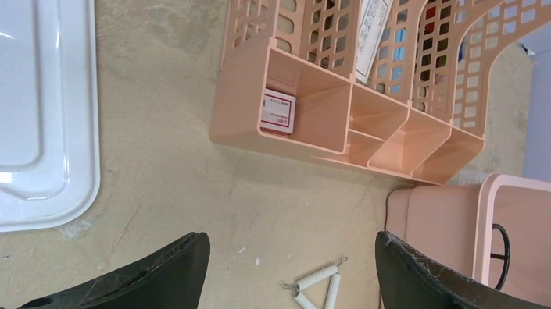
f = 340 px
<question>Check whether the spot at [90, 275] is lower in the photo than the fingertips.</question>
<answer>yes</answer>
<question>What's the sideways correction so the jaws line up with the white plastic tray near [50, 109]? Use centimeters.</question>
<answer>left 16.3 centimeters</answer>
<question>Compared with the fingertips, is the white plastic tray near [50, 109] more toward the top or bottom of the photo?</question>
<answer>top</answer>
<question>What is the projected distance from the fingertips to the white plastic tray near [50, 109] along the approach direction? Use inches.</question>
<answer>around 4.0 inches</answer>
